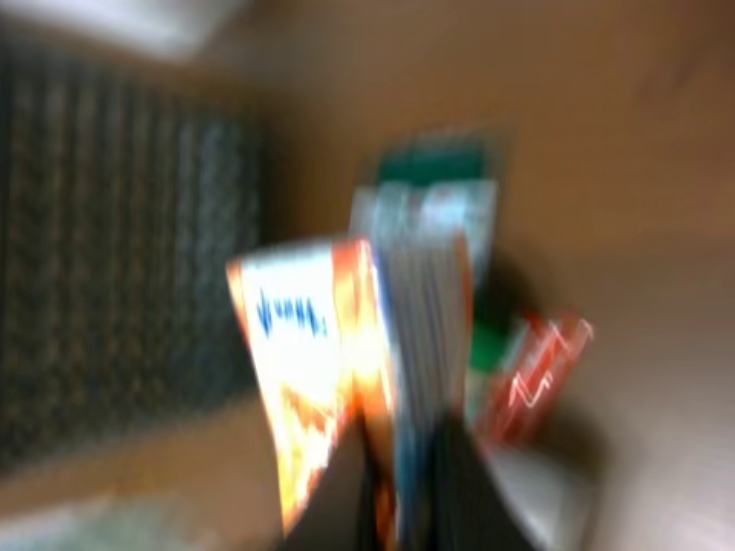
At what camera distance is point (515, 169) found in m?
0.334

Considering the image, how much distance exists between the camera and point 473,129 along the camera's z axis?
0.361 m

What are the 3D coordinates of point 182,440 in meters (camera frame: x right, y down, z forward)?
(-0.246, 0.220, 0.679)

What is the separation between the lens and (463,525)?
2.35 inches

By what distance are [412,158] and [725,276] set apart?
23.9cm

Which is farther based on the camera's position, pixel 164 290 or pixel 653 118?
pixel 164 290

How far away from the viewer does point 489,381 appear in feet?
1.111

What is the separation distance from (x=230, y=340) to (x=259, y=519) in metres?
0.193

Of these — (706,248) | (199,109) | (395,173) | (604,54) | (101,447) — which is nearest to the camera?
(706,248)

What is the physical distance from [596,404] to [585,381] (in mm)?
14

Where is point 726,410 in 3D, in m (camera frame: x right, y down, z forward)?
(0.179, 0.068, 0.236)

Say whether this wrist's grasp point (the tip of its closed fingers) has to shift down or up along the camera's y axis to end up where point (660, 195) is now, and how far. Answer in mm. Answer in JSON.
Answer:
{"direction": "up", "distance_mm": 79}

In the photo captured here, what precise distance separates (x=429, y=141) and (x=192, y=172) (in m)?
0.268

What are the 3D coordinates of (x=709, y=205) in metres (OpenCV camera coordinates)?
(0.178, -0.036, 0.247)

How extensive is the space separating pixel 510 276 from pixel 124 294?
35.8 cm

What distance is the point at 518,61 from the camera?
13.27 inches

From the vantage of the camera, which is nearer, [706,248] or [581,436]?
[706,248]

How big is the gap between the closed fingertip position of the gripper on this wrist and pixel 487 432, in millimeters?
265

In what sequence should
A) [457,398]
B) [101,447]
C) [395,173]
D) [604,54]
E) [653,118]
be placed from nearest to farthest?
[457,398] < [653,118] < [604,54] < [395,173] < [101,447]

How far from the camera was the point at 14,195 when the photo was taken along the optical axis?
41.3 centimetres

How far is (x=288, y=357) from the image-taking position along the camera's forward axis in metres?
0.098

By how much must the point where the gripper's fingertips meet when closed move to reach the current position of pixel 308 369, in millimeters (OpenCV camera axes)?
(-16, -17, 0)

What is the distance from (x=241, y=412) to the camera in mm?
575

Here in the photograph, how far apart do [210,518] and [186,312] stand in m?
0.270

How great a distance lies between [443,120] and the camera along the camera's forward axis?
0.383 metres

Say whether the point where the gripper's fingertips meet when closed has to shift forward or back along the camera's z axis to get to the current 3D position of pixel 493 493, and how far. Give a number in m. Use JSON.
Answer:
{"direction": "back", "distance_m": 0.028}

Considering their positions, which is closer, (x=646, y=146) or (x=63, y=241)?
(x=646, y=146)
